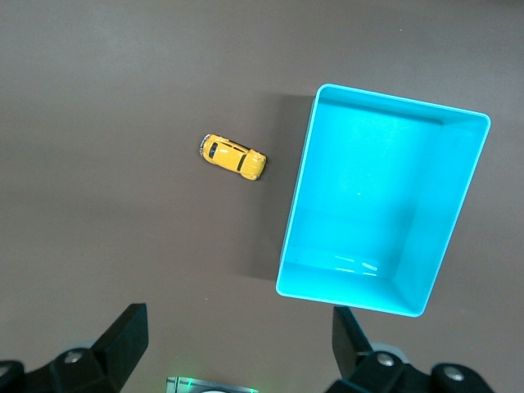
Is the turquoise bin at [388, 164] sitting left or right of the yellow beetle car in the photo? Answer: right
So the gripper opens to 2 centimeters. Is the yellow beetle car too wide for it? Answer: yep
